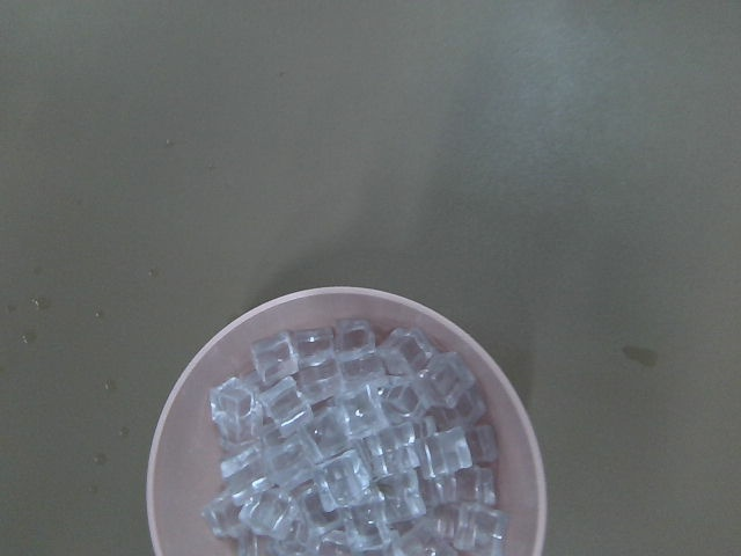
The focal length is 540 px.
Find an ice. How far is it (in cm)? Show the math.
Pixel: (273, 353)
Endpoints: (267, 338), (281, 377)
Apparent span = √((281 − 267)² + (377 − 338)²) = 41 px
Real span ≈ 2.5 cm
Depth = focal length × real span ÷ apparent span = 540 × 2.5 ÷ 41 = 32.9 cm
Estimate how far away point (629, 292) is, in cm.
35.3
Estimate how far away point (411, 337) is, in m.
0.310
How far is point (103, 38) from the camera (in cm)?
43.7
